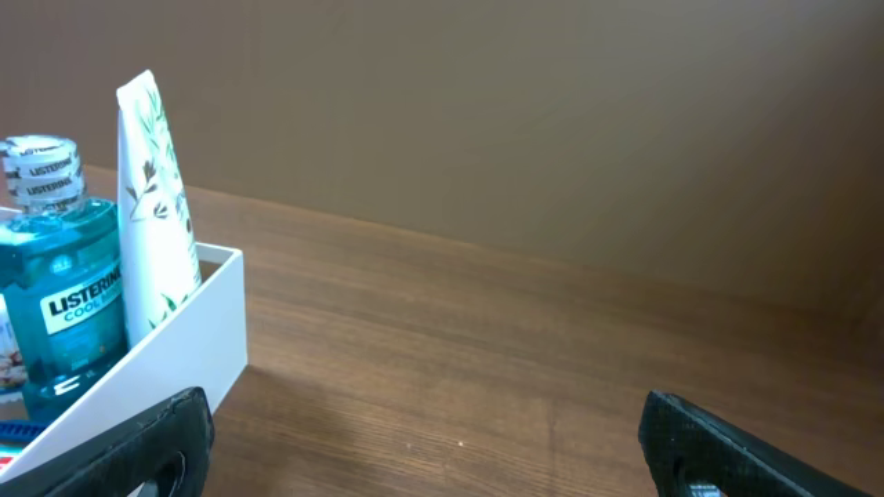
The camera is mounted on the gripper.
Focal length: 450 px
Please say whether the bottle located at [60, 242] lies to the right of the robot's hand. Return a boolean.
False
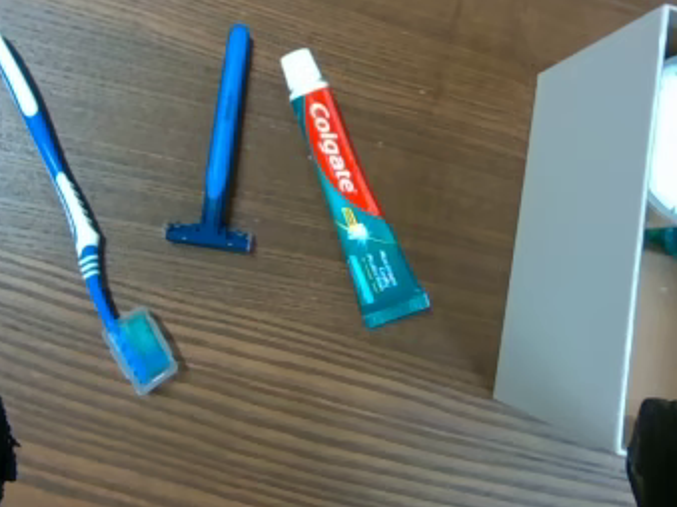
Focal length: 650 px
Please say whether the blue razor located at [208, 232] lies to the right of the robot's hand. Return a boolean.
False
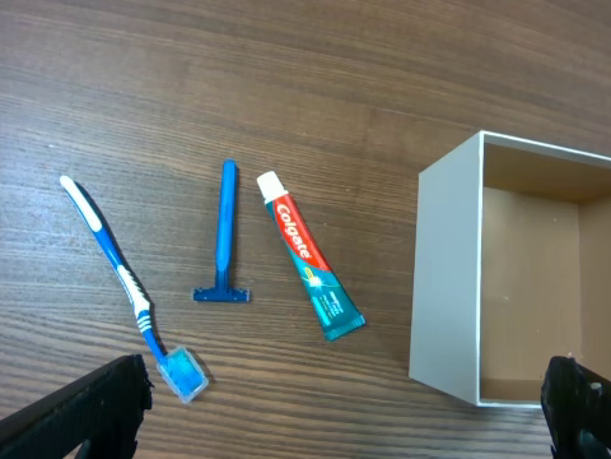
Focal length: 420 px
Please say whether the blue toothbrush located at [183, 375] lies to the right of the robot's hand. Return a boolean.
False
